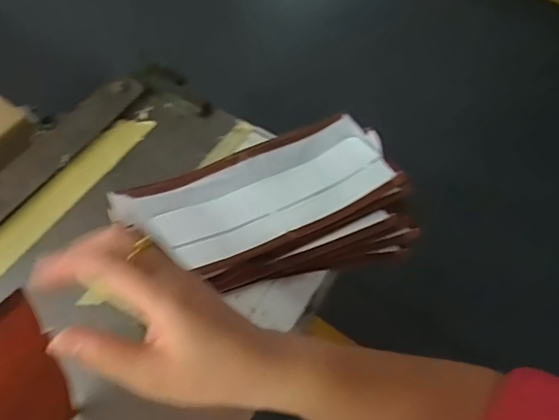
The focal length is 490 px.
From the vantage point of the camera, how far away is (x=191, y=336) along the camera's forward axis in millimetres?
249

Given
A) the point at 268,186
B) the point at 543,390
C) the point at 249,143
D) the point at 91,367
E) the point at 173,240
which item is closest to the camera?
the point at 91,367

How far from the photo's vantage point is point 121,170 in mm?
470

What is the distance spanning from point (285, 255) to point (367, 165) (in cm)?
11.2

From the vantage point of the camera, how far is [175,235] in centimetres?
39.8

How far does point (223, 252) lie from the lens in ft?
1.317

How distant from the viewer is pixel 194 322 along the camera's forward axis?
0.817 ft

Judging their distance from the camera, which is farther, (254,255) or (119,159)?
(119,159)

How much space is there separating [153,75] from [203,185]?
0.170m

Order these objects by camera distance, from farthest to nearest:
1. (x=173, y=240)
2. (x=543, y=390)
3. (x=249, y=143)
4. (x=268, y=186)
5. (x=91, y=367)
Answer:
(x=249, y=143)
(x=268, y=186)
(x=173, y=240)
(x=543, y=390)
(x=91, y=367)

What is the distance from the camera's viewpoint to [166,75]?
534mm

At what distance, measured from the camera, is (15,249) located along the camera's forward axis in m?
0.430

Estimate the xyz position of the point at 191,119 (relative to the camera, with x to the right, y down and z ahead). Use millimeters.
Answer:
(-95, -97, 513)

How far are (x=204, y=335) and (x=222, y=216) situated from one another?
0.590 ft

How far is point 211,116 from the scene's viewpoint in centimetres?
51.6

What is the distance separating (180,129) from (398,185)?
0.233m

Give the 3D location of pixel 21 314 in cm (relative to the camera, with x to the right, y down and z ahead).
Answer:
(-16.4, 6.6, 30.3)

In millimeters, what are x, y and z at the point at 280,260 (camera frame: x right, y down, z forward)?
(0, 43, 415)

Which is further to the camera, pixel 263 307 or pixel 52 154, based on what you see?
pixel 52 154

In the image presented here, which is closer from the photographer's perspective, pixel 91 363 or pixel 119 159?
pixel 91 363

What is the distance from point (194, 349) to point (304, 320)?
16.8 centimetres

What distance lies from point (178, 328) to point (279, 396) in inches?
3.03

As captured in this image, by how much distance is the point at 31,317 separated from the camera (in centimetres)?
31.4
